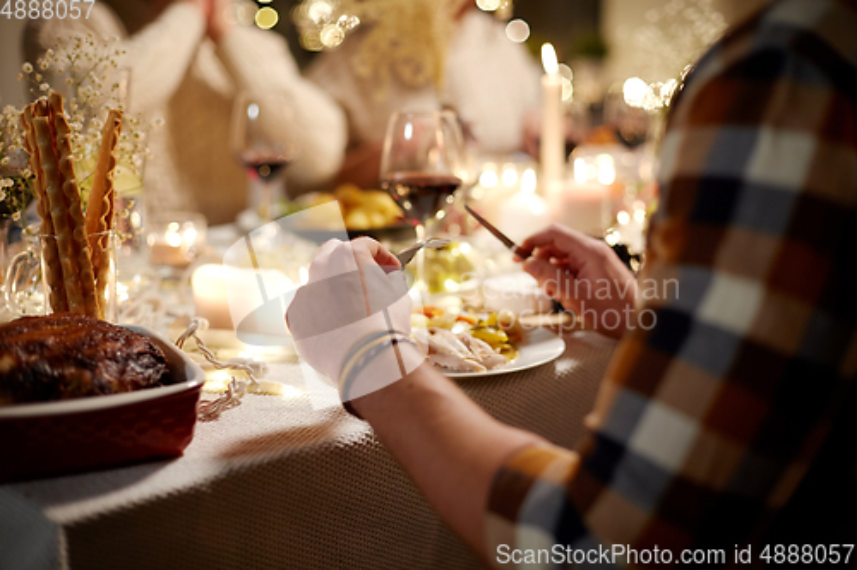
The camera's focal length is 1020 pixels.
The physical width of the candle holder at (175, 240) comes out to 7.8 centimeters.
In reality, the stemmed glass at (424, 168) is 10.0 centimeters wide.
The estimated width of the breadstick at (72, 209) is 2.6 centimeters.
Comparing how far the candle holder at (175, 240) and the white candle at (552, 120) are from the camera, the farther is the white candle.
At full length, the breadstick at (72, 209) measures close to 19.9 centimeters.
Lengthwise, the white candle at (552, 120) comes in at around 22.4 centimeters.
